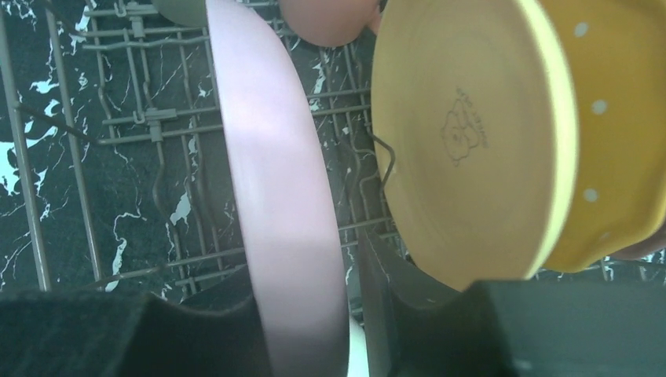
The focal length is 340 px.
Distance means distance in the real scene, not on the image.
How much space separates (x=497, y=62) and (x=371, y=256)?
12.1cm

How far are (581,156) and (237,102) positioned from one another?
0.665ft

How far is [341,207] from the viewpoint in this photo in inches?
11.82

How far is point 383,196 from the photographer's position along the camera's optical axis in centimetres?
30.8

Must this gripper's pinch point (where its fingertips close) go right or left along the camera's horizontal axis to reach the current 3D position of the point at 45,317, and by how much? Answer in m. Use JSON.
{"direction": "left", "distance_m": 0.019}

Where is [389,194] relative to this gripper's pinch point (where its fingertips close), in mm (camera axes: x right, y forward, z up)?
(56, 146, 16)

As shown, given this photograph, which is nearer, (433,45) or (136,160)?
(433,45)

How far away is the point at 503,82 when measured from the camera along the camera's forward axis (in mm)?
167

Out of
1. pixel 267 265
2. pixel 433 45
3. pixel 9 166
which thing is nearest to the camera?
pixel 267 265

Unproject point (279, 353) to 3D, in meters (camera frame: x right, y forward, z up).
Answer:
(-0.013, 0.083, -0.039)

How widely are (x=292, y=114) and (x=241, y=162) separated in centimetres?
1.9

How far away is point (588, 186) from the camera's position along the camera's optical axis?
19.5cm

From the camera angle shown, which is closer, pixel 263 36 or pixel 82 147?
pixel 263 36

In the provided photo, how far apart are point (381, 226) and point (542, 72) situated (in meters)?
0.206

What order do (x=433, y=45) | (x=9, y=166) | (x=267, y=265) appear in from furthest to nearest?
(x=9, y=166) > (x=433, y=45) > (x=267, y=265)

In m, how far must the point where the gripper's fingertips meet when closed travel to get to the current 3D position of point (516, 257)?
0.094

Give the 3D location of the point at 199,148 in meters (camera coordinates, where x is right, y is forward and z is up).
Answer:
(-0.108, 0.273, 0.035)

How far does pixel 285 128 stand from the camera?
86 mm

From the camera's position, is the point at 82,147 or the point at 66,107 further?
the point at 82,147

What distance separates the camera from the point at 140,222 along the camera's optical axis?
0.869ft

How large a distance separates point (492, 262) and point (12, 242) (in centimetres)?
32.6

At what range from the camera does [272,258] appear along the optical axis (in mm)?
82

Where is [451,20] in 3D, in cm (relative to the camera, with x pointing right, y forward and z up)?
(6.7, 19.4, 9.8)

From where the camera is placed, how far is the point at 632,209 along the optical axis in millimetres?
168

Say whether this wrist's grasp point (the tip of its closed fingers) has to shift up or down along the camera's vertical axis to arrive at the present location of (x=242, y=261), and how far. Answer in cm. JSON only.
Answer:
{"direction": "down", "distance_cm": 3.9}

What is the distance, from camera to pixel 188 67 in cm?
27.7

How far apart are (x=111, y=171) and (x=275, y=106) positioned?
23.6cm
